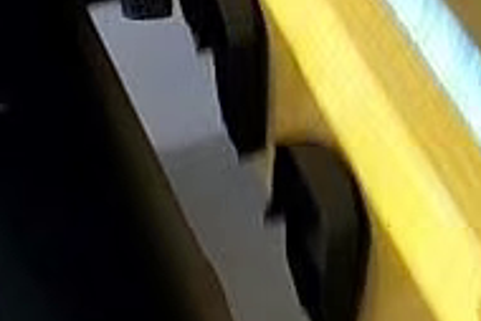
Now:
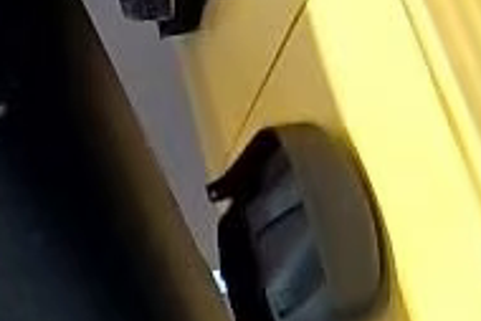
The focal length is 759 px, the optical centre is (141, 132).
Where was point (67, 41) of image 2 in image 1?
on the gripper
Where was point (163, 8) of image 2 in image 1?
on the gripper
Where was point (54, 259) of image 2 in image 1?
on the gripper
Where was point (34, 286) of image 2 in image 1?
on the gripper
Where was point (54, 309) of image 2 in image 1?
on the gripper
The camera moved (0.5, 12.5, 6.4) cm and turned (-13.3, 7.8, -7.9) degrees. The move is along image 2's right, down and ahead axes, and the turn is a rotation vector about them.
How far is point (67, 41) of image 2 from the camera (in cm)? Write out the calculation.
In image 1: it moves with the camera, so can't triangulate
Depth by eye ≈ 6.9 cm
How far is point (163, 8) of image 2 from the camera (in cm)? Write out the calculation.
In image 1: it moves with the camera, so can't triangulate
Depth by eye ≈ 13.9 cm
